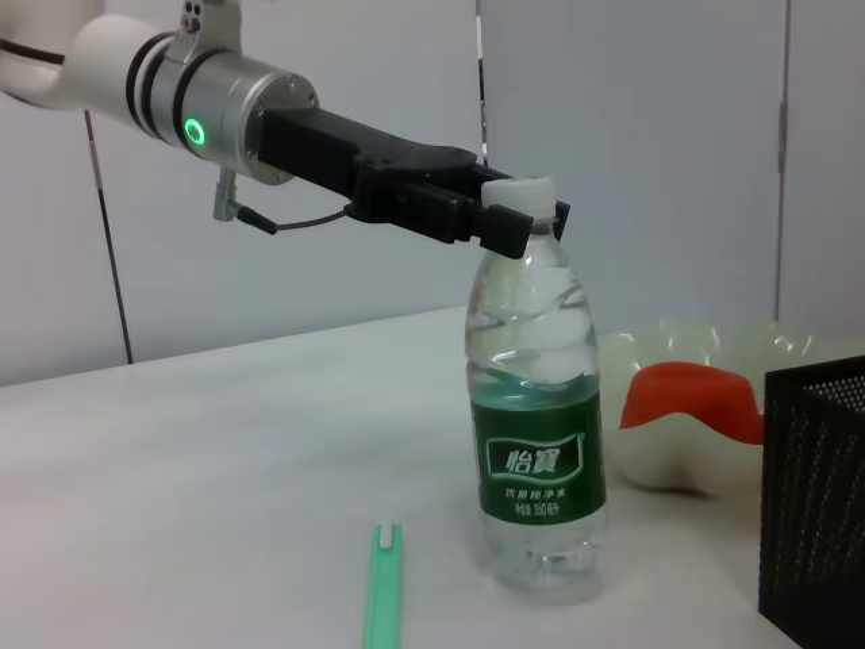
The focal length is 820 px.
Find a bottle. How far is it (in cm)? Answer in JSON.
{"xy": [530, 330], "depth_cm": 33.7}
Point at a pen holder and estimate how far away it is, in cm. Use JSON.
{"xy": [812, 544], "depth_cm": 32.1}
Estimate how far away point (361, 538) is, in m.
0.443
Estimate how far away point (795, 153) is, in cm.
56.5
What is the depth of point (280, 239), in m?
0.853
